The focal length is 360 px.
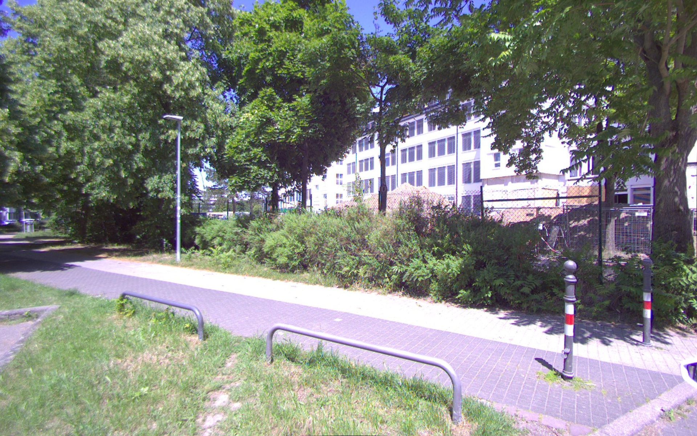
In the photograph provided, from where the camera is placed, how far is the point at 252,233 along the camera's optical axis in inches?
409

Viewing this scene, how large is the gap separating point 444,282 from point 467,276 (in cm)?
52

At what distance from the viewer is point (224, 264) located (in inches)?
397

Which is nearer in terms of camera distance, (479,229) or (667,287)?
(667,287)

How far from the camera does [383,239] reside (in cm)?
726

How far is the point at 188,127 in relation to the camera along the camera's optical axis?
1253 centimetres

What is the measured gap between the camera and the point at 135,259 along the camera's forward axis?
11.9m

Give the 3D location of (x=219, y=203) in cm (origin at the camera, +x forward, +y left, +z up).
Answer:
(6539, 2405, 299)

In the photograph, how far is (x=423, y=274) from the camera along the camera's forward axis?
22.1 ft

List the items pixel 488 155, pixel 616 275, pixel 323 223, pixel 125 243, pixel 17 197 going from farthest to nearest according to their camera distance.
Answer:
pixel 488 155 → pixel 125 243 → pixel 17 197 → pixel 323 223 → pixel 616 275

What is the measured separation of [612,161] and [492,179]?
123 feet

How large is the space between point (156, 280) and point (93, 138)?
7.98 metres

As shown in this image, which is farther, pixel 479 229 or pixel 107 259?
pixel 107 259

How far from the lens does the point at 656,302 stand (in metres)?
4.98

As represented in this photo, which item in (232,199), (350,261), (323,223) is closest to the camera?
(350,261)

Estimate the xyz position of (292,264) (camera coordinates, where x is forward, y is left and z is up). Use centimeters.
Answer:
(952, 157, -113)

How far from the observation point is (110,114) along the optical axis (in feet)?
40.6

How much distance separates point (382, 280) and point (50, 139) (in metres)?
12.2

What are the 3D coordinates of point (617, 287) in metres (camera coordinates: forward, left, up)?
(5.50, -4.10, -0.98)

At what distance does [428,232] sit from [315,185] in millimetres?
72792

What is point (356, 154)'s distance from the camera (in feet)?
234

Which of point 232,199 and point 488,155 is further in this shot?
point 232,199

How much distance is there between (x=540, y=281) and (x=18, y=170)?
1372 centimetres
